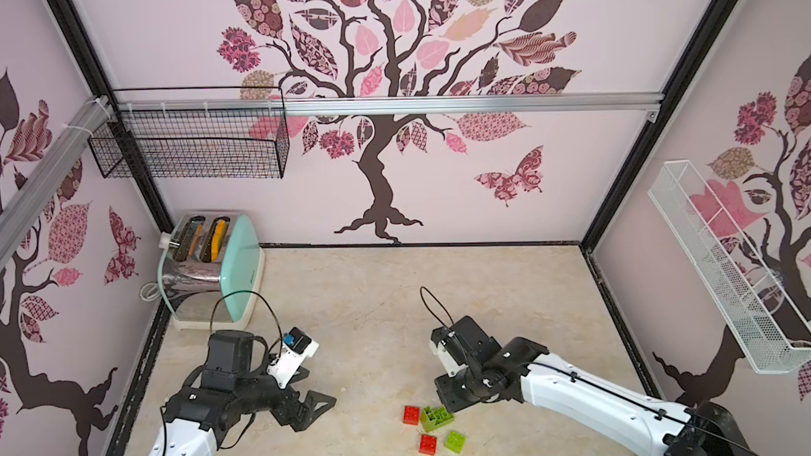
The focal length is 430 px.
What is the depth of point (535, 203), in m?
1.184
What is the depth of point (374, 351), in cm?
102.6
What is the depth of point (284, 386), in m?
0.691
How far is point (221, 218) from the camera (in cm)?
103.1
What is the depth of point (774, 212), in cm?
71.3
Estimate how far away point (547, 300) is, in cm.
112.3
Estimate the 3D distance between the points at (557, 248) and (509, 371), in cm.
77.0
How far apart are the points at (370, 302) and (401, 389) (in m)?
0.259
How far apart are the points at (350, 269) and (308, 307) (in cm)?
17.0
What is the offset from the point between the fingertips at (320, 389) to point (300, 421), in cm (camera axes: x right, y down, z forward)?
-2.2, 2.8, -9.4
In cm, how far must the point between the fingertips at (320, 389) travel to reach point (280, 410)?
10.2
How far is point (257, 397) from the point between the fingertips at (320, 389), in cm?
14.5
